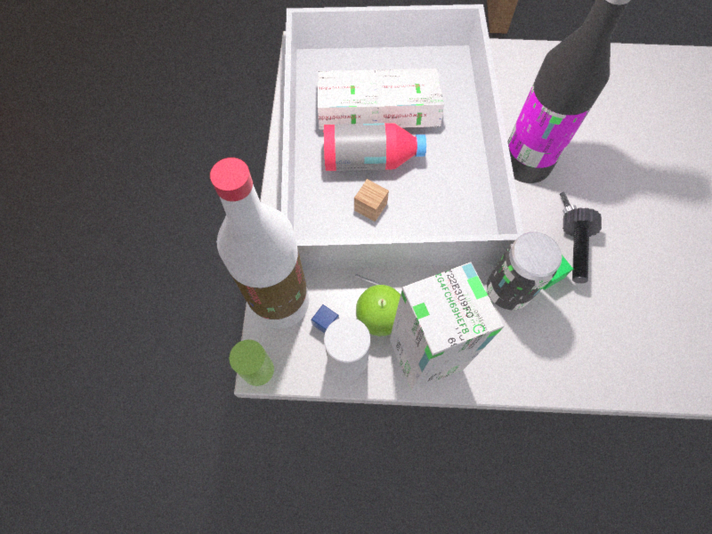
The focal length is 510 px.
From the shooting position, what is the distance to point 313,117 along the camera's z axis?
79.3 cm

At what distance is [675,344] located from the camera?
658 millimetres

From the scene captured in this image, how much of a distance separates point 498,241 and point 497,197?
0.338ft

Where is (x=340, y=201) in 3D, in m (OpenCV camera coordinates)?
(-0.022, -0.093, 0.735)

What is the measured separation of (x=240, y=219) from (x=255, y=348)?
196 millimetres

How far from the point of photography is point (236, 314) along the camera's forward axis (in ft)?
5.425

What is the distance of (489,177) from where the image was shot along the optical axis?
75.1 cm

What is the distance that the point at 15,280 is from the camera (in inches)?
66.79

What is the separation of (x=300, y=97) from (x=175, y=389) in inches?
42.81

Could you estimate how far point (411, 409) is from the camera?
1.539 meters

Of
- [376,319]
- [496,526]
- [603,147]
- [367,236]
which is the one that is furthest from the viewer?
[496,526]

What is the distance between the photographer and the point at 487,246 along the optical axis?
649 mm

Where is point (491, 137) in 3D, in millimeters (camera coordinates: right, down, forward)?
(194, -185, 734)

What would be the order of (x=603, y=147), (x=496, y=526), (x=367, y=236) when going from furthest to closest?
1. (x=496, y=526)
2. (x=603, y=147)
3. (x=367, y=236)

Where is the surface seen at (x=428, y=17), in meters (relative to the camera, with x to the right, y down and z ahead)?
(0.112, -0.386, 0.797)

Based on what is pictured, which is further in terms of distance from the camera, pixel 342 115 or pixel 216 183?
pixel 342 115

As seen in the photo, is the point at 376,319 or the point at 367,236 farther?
the point at 367,236

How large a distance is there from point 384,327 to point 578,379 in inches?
9.96

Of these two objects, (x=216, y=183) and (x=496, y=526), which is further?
(x=496, y=526)

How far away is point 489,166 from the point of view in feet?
2.452

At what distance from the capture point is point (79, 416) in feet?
5.017

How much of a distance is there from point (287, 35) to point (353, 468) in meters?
1.168

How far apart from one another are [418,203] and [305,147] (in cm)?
19.1
